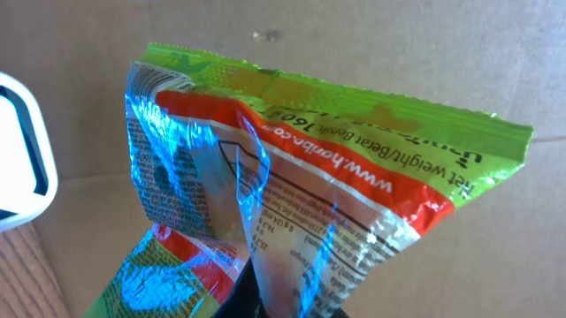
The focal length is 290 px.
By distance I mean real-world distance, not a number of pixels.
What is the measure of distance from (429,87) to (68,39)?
0.287 metres

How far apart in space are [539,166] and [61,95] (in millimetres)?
412

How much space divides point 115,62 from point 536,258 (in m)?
0.424

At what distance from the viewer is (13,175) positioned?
0.160 metres

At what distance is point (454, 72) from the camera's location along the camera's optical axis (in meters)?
0.224

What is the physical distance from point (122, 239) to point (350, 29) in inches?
11.09

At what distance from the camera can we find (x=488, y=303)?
296 millimetres

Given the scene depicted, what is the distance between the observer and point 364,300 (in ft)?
0.978

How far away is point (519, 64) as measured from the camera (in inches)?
8.69

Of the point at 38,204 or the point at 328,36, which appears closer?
the point at 38,204

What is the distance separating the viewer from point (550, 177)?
0.251 meters

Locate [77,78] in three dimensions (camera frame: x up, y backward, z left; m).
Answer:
(0.065, -0.232, 0.166)

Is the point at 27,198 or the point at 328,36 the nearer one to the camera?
the point at 27,198

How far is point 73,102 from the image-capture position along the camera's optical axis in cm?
23.8

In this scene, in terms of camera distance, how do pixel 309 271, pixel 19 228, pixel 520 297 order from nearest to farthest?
pixel 309 271
pixel 19 228
pixel 520 297

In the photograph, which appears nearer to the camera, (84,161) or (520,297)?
(84,161)

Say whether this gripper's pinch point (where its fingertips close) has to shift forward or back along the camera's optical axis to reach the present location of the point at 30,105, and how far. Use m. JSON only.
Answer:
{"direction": "forward", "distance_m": 0.072}

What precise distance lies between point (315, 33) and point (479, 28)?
123 mm

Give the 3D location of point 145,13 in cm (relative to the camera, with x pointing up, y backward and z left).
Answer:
(10.9, -21.6, 10.2)

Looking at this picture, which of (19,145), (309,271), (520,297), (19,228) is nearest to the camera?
(309,271)

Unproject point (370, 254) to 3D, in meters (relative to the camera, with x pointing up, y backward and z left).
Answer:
(-0.022, -0.064, -0.020)

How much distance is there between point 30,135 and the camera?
0.167m

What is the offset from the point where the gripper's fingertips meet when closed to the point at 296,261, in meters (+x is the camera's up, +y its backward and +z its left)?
(0.010, 0.027, -0.004)

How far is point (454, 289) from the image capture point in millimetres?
291

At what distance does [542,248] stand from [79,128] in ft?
1.451

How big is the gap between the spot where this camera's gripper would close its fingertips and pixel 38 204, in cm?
16.5

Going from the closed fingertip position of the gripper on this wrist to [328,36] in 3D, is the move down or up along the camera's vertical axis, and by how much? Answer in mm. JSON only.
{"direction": "up", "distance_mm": 127}
